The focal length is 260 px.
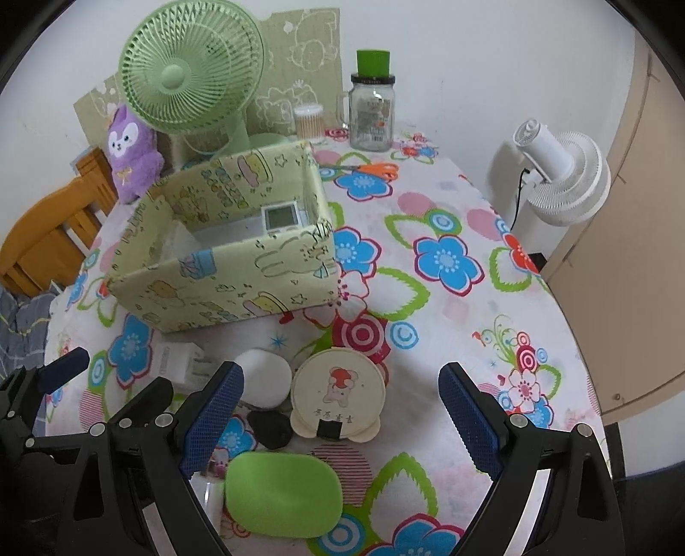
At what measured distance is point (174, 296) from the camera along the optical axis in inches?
7.13

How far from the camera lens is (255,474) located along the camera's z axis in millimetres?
159

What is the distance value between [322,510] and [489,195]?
2.952ft

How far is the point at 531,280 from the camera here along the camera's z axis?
0.829 feet

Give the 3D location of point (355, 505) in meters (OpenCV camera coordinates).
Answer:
(0.012, 0.160, 0.150)

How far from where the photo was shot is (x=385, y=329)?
0.232 m

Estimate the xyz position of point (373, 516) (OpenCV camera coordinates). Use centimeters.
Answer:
(2.4, 16.8, 14.4)

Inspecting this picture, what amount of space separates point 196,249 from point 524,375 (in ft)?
1.216

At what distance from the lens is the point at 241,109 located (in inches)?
10.81

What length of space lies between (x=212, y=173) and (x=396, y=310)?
0.809 ft

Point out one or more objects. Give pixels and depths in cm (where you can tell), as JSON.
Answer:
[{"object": "cotton swab tub", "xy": [308, 120], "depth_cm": 39.8}, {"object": "white floor fan", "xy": [557, 175]}, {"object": "lime green rounded case", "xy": [283, 494], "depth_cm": 15.0}]

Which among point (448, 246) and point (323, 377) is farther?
point (448, 246)

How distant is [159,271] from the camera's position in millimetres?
157

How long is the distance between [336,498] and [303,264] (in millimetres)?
176

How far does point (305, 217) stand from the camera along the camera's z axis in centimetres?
28.6

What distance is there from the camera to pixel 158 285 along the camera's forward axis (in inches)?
6.46

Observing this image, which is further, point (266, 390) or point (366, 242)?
point (366, 242)
